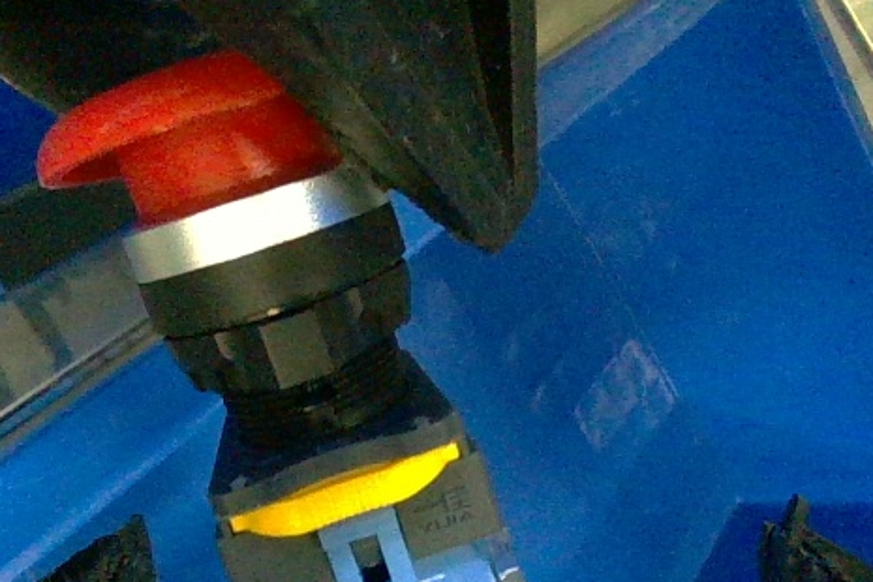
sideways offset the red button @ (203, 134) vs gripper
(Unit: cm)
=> Left: 2.6 centimeters.
